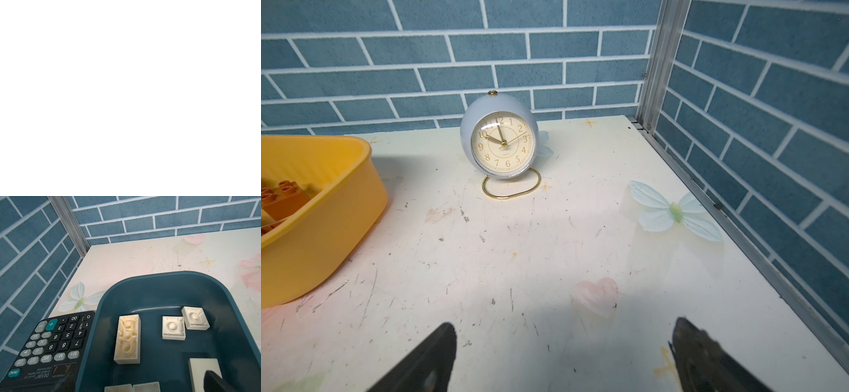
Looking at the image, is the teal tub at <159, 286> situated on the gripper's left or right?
Looks like right.
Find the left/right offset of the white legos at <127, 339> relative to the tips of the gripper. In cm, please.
Around 1.6 centimeters left.
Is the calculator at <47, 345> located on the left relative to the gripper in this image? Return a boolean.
true
